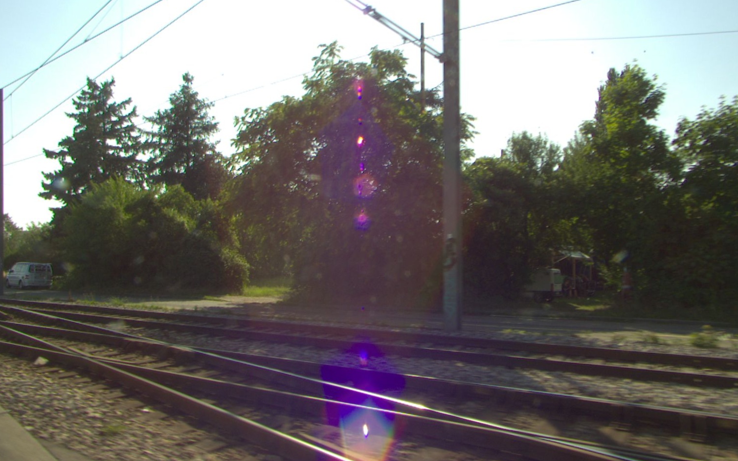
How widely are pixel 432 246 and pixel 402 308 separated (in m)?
2.53

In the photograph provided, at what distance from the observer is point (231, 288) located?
27363 millimetres

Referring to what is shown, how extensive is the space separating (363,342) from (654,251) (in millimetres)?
11901

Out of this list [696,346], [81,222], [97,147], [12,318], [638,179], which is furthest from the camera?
[97,147]

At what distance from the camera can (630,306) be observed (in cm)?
1520

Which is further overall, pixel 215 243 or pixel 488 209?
pixel 215 243

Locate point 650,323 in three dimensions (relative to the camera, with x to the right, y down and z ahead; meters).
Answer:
(8.13, 2.59, 13.97)

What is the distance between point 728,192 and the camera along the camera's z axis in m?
15.2

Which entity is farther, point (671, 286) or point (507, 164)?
point (507, 164)

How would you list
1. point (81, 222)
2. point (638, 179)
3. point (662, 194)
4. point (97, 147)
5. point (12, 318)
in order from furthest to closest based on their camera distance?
1. point (97, 147)
2. point (81, 222)
3. point (638, 179)
4. point (662, 194)
5. point (12, 318)

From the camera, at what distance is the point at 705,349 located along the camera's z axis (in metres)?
8.70

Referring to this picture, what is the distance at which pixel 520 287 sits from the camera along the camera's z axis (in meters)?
20.5

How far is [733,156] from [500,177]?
7.23 meters

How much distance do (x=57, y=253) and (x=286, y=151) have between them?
1217 inches

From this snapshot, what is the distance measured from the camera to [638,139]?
17.3 meters

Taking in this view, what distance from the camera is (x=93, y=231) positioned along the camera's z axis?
30.7m

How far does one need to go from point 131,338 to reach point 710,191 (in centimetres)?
1674

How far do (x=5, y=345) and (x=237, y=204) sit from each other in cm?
1204

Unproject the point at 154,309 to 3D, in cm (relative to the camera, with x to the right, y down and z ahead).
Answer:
(-770, 273, 1693)

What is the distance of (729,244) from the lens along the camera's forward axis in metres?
14.3

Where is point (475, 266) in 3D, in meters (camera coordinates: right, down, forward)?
(4.83, 1.59, 21.92)

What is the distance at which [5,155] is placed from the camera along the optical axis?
25.8 m

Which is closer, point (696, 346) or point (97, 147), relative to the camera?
point (696, 346)
